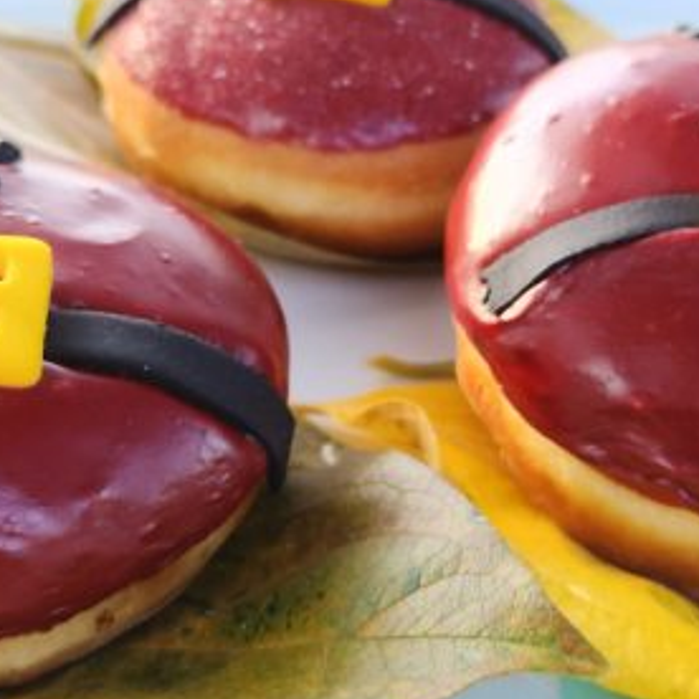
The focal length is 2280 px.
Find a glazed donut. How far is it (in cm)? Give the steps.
Position in the image: (320, 72)
Edges: (97, 77), (558, 56)
Apparent size = √((558 - 97)² + (77 - 56)²) = 461 px
Actual size ≈ 7.5 cm
Depth = focal length · actual size / apparent size = 2280 · 7.5 / 461 = 37.1 cm
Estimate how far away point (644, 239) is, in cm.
29.5
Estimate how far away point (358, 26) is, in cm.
37.1
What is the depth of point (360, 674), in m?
0.258
